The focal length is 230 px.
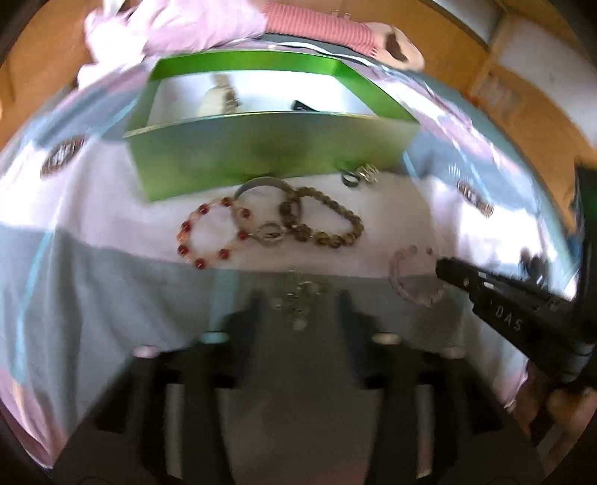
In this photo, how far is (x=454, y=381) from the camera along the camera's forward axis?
0.052 metres

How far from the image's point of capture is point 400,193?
0.789ft

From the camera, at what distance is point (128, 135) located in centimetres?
10.7

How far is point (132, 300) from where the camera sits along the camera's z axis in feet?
0.405

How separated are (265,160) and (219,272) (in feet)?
0.319

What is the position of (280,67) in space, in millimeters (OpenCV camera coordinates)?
(-27, -256, 276)

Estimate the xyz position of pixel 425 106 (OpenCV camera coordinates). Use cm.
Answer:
(32.5, -33.6, 45.1)

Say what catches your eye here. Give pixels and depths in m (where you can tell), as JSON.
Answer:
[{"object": "grey metal bangle", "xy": [261, 185]}, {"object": "pale green charm trinket", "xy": [299, 295], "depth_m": 0.156}, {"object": "brown beaded bracelet", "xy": [325, 220]}]

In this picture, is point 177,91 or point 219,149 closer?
point 219,149

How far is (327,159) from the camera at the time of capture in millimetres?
208

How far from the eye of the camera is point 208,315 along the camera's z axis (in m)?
0.135

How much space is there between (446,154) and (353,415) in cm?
41.3

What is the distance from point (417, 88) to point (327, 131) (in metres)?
0.686

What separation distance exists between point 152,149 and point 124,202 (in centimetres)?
7.1

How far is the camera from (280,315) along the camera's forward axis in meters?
0.146

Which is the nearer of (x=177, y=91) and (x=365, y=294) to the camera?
(x=365, y=294)

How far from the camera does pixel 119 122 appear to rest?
0.694 ft
